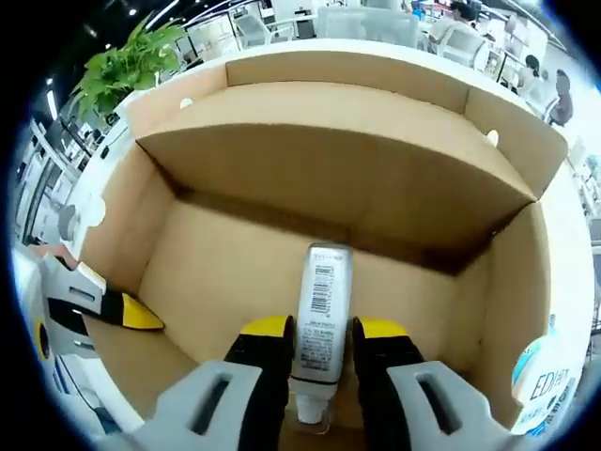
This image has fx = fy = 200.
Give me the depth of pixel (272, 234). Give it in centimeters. About 16 cm.
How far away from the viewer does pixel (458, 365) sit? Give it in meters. It's roughly 0.07 m from the lens.
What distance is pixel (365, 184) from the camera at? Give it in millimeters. About 96 mm from the camera.
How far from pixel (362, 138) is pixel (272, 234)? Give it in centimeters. Close to 11 cm.
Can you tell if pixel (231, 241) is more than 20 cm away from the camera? no
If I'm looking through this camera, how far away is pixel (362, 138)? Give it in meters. Somewhere near 0.07 m.
